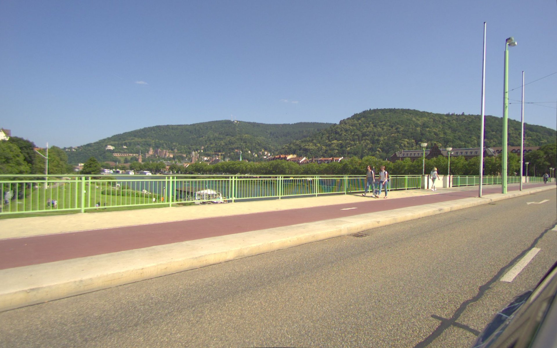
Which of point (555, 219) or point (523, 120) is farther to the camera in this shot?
point (523, 120)

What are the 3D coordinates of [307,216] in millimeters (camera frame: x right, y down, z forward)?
(957, 1273, 8297)

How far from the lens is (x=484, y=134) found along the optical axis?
54.9 feet

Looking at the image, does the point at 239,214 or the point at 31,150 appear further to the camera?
the point at 31,150

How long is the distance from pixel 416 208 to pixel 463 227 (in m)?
2.72

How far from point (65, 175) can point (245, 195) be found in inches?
235

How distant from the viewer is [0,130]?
131ft

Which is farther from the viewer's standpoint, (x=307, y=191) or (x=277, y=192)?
(x=307, y=191)

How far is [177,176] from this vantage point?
972cm

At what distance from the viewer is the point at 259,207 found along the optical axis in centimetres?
979

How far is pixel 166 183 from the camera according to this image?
31.0 ft

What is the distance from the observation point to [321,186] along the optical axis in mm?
14571

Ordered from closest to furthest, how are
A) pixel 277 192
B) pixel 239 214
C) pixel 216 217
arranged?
1. pixel 216 217
2. pixel 239 214
3. pixel 277 192

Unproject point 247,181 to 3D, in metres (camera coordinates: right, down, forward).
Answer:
(-1.09, 0.43, 11.56)

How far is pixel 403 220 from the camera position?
9094mm

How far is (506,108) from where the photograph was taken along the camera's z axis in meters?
20.7

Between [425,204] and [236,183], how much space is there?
7812mm

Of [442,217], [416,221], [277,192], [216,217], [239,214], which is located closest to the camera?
[216,217]

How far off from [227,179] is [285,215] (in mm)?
3525

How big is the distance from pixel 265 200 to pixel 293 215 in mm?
3600

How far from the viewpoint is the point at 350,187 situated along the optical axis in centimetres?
1614

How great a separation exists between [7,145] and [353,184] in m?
80.3

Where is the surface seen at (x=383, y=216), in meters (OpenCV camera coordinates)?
(3.29, 1.34, 8.75)
